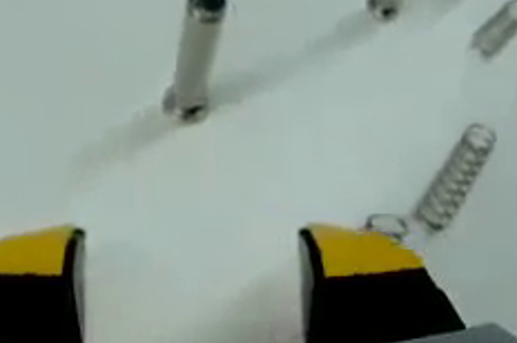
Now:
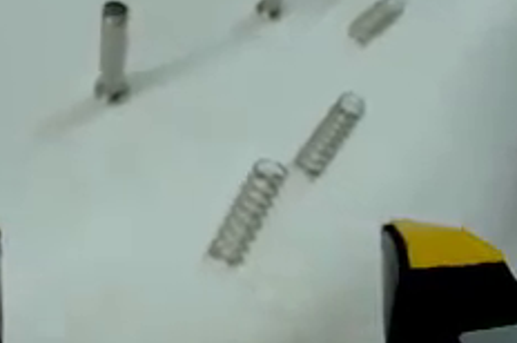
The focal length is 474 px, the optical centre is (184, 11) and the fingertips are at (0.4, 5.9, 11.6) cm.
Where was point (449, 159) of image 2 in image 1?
out of view
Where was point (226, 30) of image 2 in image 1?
[329, 28]
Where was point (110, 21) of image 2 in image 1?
[198, 14]
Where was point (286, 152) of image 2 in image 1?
[402, 201]
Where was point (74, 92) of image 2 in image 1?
[137, 100]
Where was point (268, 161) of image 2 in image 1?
[385, 216]
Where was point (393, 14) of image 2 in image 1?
[516, 24]
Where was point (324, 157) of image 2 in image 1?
[450, 208]
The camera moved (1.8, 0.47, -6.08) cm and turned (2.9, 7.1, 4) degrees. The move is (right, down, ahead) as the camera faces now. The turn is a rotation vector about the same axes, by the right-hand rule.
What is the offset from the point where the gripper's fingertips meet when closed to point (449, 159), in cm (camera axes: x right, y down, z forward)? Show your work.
Match in image 1: out of view, so can't triangulate
Estimated depth ≈ 23.0 cm
Right of the camera ≈ 15.1 cm
Down from the camera ≈ 8.4 cm
Offset = (right, down, depth) - fingertips = (15.1, 8.4, 23.0) - (0.4, 5.9, 11.6) = (14.7, 2.5, 11.4) cm
Would closing now pinch that exact spot? no
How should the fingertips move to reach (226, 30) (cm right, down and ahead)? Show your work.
Match in image 1: (329, 28)
Lens distortion: too large to triangulate
Estimated depth ≈ 28.2 cm
Right of the camera = (x - centre x) × depth / focal length = (226 - 184) × 28.2 / 474 = 2.5 cm
Down from the camera = (y - centre y) × depth / focal length = (30 - 11) × 28.2 / 474 = 1.1 cm
Offset = (right, down, depth) - fingertips = (2.5, 1.1, 28.2) - (0.4, 5.9, 11.6) = (2.1, -4.8, 16.6) cm
Would closing now pinch that exact spot? no
